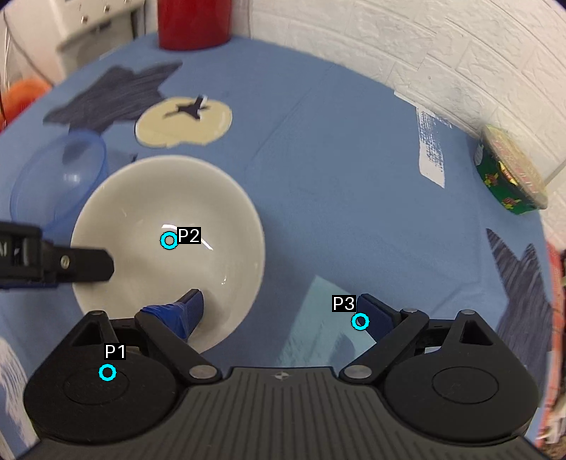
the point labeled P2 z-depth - 17cm
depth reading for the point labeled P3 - 13cm
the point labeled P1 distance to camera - 5cm
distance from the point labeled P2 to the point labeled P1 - 13cm
